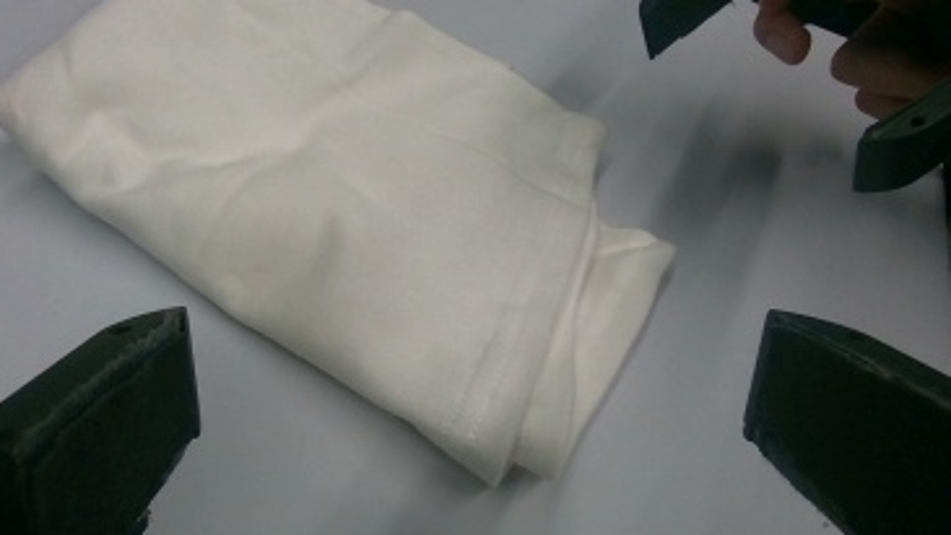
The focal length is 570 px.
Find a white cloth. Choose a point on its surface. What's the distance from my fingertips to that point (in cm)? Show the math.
Where the fingertips would meet: at (469, 328), depth ≈ 11.4 cm
White cloth: at (323, 157), depth ≈ 19.8 cm
Ahead = object depth - fingertip depth = 19.8 - 11.4 = 8.4 cm
Right of the fingertips ≈ -4.4 cm
Down from the fingertips ≈ -5.5 cm
Distance = √(ahead² + right² + down²) = √(8.4² + (-4.4)² + (-5.5)²) = 11.0 cm
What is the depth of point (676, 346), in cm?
19.8
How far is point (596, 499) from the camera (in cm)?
16.1
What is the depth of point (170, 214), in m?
0.170
